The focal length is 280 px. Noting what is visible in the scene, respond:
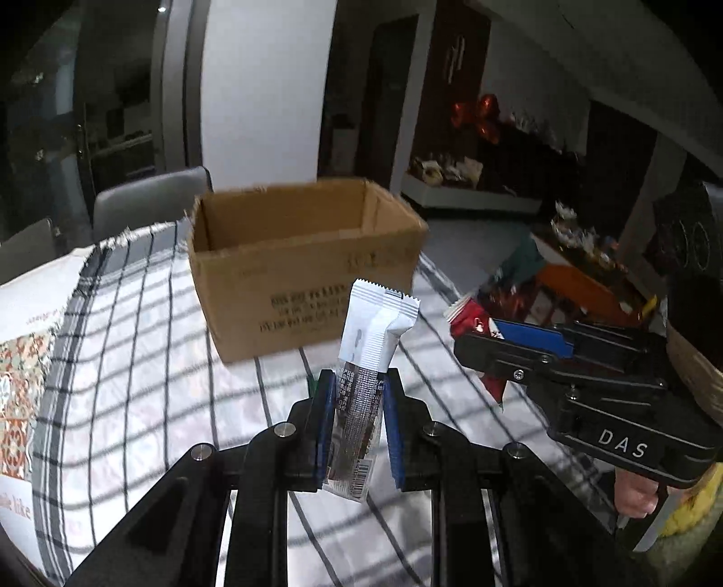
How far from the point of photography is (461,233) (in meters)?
2.35

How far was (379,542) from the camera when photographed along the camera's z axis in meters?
0.18

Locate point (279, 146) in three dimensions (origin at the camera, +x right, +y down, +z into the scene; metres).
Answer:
(-0.389, -0.795, 1.165)

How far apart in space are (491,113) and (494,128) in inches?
8.63

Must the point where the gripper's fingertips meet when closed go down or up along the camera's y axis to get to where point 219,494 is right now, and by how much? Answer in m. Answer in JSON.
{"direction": "down", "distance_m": 0.017}

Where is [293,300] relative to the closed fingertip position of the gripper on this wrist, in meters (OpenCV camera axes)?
(-0.063, -0.041, 0.133)

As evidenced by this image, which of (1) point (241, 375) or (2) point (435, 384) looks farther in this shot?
(2) point (435, 384)

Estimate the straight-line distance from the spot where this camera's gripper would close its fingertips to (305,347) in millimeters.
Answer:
206

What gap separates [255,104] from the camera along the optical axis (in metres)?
0.97

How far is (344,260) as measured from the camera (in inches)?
9.99

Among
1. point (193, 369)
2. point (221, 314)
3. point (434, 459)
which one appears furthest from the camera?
point (193, 369)

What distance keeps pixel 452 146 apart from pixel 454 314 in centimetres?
276.4

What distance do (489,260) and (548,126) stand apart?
2360 mm

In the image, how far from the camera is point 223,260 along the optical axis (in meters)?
0.20

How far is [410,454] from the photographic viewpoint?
7.1 cm

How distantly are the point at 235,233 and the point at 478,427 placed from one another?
0.38 m

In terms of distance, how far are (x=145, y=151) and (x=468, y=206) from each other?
3.48 metres

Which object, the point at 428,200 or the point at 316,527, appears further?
the point at 428,200

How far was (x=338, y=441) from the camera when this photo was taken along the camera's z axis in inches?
4.39

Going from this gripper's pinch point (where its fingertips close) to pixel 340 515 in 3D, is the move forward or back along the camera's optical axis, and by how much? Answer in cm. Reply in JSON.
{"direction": "forward", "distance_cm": 6.2}

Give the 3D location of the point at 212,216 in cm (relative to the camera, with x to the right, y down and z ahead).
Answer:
(-18.2, -11.3, 29.9)

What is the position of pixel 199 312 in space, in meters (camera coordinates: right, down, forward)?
(-0.224, 0.007, 0.346)

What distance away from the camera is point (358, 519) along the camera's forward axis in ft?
0.63

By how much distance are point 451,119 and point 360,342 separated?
8.983 ft

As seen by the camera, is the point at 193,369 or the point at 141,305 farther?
the point at 141,305

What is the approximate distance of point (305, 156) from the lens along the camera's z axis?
1.26 m

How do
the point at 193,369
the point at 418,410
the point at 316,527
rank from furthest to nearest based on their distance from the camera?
the point at 193,369, the point at 316,527, the point at 418,410
